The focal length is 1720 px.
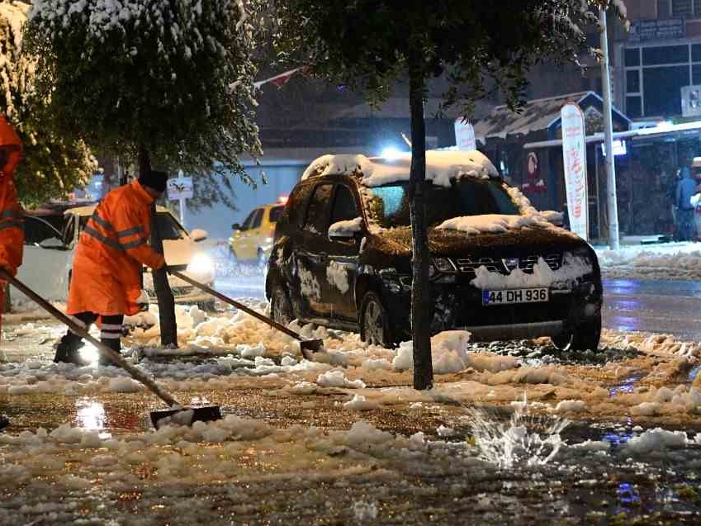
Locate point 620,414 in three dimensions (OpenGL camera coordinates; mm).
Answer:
(1691, -946, -10783)

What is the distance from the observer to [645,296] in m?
25.6

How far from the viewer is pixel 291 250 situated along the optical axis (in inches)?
706

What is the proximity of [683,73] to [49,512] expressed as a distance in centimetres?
5879

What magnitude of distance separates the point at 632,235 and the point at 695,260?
19.8 metres

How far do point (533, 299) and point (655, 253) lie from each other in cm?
2255

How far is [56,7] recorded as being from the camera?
16.3m

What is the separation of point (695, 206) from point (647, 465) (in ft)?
123

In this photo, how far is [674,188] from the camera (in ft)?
165

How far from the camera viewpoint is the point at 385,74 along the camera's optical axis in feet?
39.6

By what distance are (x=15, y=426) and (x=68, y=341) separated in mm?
4862

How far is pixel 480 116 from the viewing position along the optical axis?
62.5 meters

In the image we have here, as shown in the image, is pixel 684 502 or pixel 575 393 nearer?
pixel 684 502

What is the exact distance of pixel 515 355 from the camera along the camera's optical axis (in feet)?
51.7

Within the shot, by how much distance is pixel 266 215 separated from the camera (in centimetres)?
4525

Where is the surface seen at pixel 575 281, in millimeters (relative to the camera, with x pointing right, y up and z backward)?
(2005, -170, -15344)

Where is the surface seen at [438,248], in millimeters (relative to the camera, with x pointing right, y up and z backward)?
(778, 125, -15295)

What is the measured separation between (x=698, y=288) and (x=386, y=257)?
42.5 ft

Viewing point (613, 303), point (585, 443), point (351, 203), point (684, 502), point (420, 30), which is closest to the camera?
point (684, 502)

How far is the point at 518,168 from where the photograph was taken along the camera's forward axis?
5678 centimetres

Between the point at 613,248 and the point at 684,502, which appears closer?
the point at 684,502

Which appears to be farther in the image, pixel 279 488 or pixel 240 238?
pixel 240 238

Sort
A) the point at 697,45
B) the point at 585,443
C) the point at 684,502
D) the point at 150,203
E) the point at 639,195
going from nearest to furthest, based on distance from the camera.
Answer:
the point at 684,502 < the point at 585,443 < the point at 150,203 < the point at 639,195 < the point at 697,45
